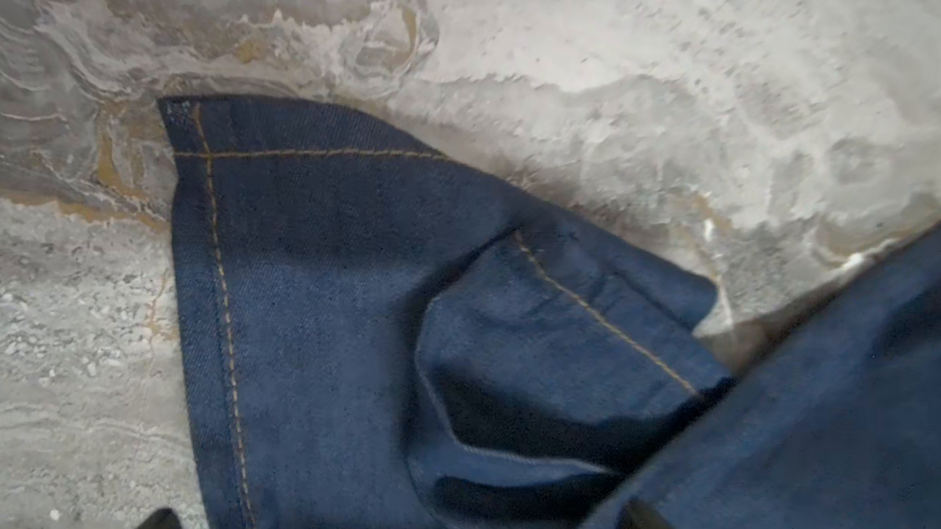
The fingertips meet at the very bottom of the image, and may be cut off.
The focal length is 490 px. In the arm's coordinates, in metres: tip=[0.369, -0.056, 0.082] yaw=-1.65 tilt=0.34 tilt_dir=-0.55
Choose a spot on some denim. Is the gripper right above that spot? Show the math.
Denim: at (453, 379)
Where the gripper would land: (370, 385)
Error right in the image: about 0.025 m
Error up in the image: about 0.003 m
Image right, in the arm's axes = (cos(yaw), sin(yaw)) = (cos(-1.65), sin(-1.65)) = (-0.079, -0.997)
Image up, in the arm's axes = (-sin(yaw), cos(yaw)) = (0.997, -0.079)
Move = error right * image right + error up * image up = 0.025 * (-0.079, -0.997) + 0.003 * (0.997, -0.079) = (0.001, -0.025) m
New position = tip + move = (0.369, -0.056) + (0.001, -0.025) = (0.370, -0.081) m
Length of the move = sqrt(0.001^2 + (-0.025)^2) = 0.025 m
Lined up (within 0.02 m)? 0.025 >= 0.02, so no
